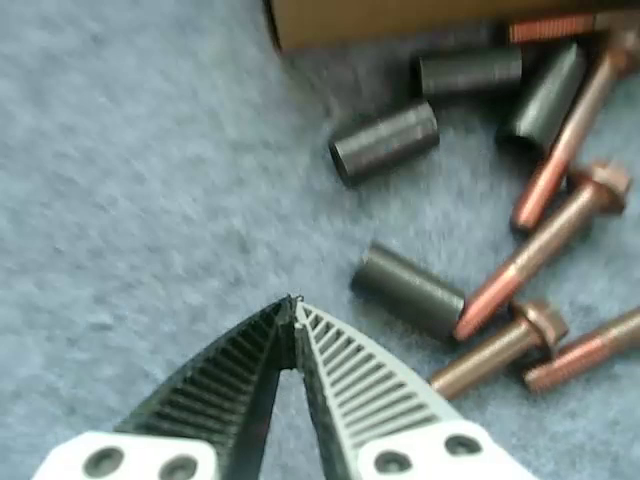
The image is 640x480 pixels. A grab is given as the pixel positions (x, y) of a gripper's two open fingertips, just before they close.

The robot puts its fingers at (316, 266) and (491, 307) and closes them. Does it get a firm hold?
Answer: Yes

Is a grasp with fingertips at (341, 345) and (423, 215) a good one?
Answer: Yes

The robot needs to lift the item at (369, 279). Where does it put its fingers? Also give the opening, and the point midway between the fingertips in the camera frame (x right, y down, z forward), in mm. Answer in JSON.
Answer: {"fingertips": [[374, 345], [433, 239]], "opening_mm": 41, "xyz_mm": [28, 17, 150]}

